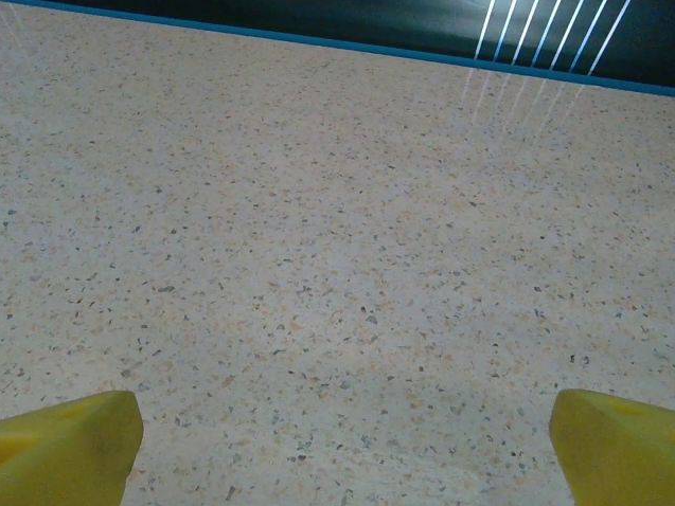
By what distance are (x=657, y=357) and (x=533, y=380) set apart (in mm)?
66

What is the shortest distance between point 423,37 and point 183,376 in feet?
1.23

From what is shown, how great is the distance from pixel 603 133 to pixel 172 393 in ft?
1.12

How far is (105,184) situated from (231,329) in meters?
0.13

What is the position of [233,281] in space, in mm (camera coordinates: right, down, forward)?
(-52, 14, 208)

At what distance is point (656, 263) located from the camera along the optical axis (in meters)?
0.23

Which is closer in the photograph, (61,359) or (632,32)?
(61,359)

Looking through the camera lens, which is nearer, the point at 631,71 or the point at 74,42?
the point at 74,42

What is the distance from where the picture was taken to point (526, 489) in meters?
0.15

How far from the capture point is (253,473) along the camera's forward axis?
15.3cm

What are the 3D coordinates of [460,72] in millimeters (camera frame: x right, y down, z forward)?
(109, -160, 366)

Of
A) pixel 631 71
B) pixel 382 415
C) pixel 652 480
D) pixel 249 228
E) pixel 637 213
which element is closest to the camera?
pixel 652 480

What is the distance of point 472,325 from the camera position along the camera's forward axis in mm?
199

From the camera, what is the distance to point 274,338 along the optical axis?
0.19 m

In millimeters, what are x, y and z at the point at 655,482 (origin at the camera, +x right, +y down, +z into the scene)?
(50, 36, 64)

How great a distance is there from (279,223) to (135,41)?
0.860 feet

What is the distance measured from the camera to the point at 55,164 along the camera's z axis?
10.11 inches

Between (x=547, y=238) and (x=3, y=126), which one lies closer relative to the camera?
(x=547, y=238)

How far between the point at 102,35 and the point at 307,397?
381mm

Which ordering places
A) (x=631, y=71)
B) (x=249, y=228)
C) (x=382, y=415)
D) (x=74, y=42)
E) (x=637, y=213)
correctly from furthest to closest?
1. (x=631, y=71)
2. (x=74, y=42)
3. (x=637, y=213)
4. (x=249, y=228)
5. (x=382, y=415)

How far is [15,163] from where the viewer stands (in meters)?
0.26

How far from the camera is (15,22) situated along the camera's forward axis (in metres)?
0.38

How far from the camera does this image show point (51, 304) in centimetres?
19.4
